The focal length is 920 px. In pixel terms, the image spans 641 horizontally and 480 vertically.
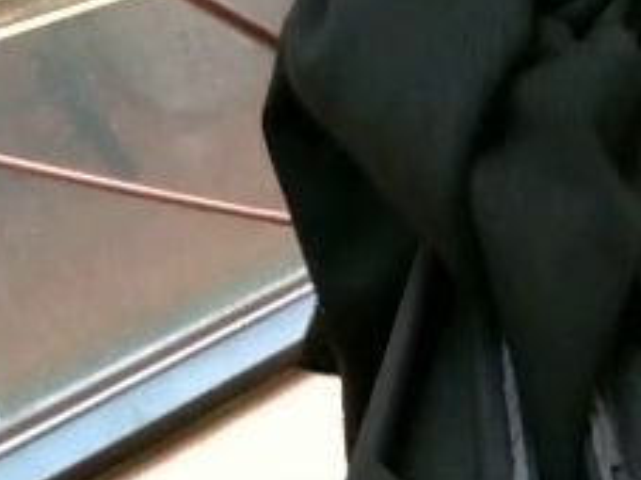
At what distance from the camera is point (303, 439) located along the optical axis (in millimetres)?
1313

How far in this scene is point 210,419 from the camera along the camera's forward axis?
4.392 feet

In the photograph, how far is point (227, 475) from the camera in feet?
4.182

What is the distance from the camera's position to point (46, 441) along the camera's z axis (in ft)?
4.104

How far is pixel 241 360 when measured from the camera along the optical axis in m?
1.342
